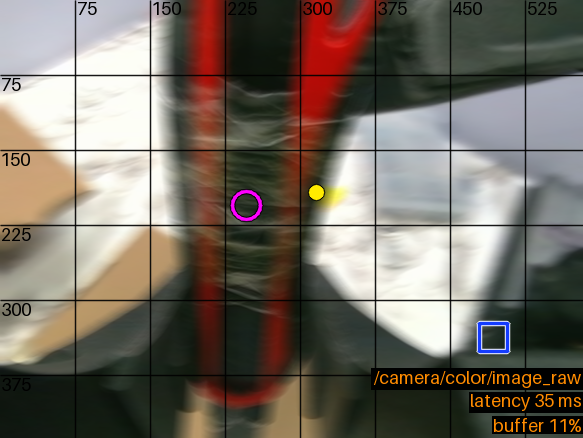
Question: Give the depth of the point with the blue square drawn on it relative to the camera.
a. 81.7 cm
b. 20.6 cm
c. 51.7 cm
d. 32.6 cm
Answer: c

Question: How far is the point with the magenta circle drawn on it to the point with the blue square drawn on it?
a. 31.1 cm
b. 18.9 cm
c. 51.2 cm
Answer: c

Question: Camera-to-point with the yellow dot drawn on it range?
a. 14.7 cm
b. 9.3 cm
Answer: b

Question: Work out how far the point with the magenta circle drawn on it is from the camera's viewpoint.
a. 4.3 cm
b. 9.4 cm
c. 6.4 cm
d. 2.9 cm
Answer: b

